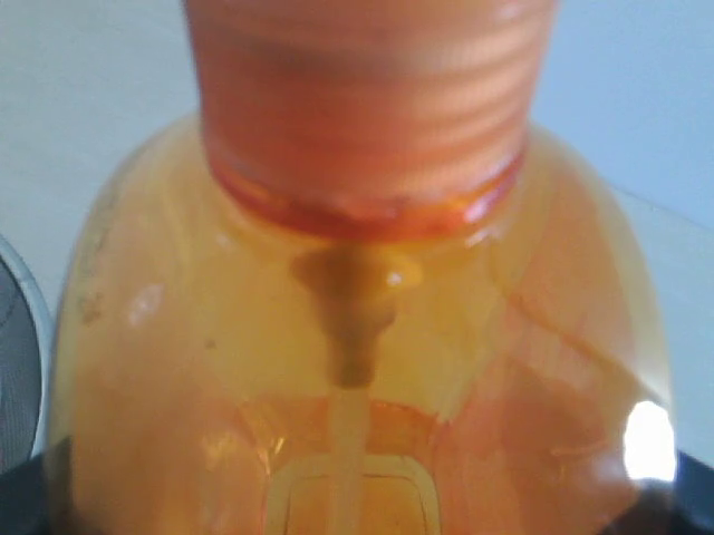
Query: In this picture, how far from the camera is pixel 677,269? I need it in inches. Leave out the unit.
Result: 20.6
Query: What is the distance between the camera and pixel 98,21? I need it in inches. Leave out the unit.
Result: 18.4
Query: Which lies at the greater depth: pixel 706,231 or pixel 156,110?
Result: pixel 706,231
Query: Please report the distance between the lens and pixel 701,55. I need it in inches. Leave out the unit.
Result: 18.2
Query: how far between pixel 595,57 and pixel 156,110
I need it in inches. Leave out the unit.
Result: 14.6
